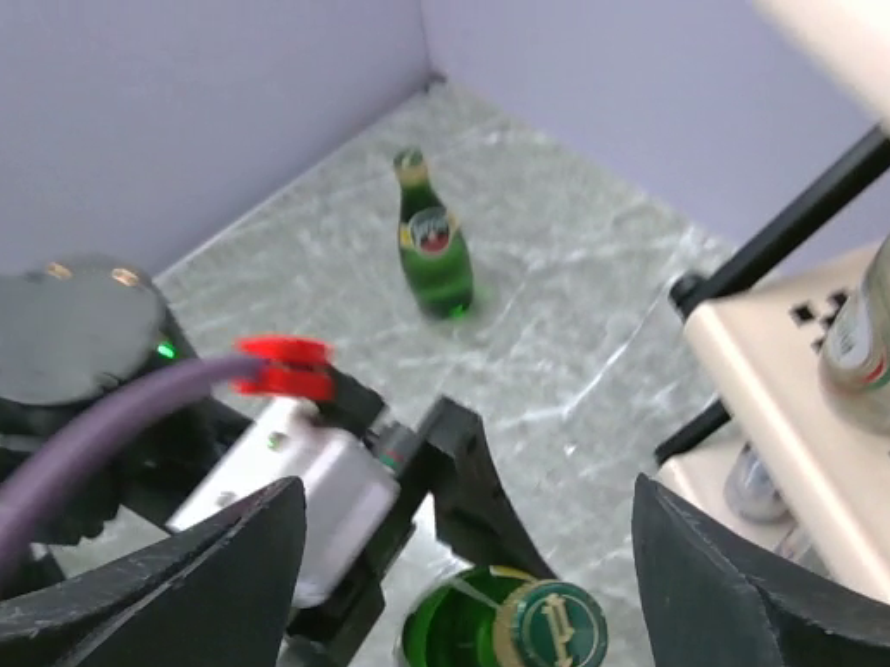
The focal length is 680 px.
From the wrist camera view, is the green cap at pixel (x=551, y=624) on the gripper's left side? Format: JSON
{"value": false}

